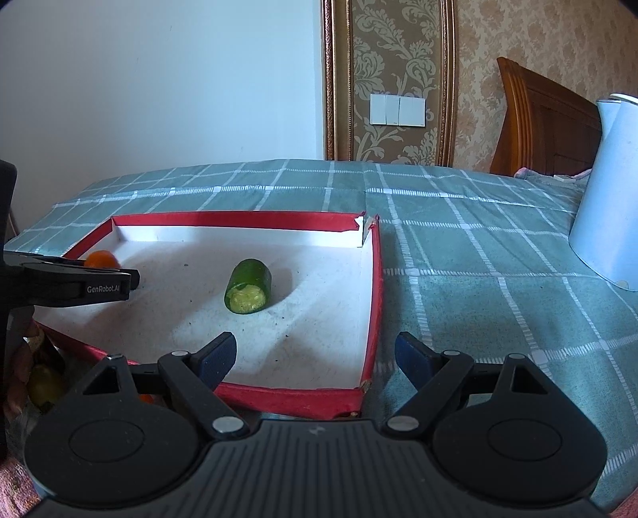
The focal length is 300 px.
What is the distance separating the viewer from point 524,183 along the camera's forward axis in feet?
1.660

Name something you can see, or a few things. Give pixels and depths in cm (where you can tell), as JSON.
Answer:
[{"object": "white kettle", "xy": [610, 191]}, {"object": "mandarin", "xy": [102, 259], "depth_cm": 21.1}]

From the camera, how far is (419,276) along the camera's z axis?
0.827ft

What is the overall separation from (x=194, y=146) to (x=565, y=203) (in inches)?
36.83

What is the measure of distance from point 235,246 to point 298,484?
0.887 ft

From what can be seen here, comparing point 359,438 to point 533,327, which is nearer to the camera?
point 359,438

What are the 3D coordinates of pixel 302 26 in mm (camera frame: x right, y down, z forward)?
(-39, -661, 626)

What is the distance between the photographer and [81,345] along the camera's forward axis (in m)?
0.141

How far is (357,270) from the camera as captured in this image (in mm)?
253

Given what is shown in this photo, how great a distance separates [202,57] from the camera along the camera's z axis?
62.7 centimetres

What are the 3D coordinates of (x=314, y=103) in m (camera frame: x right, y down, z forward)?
(-0.008, -0.460, 0.761)

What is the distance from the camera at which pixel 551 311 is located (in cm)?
20.1

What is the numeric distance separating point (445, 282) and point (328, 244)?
11.6cm

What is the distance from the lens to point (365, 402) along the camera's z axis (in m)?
0.154

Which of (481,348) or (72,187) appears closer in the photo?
(481,348)

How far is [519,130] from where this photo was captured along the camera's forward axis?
0.725m

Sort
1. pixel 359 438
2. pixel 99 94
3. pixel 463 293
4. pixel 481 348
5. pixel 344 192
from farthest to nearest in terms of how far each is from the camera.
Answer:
pixel 99 94 → pixel 344 192 → pixel 463 293 → pixel 481 348 → pixel 359 438

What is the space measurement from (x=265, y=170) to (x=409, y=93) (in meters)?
0.501
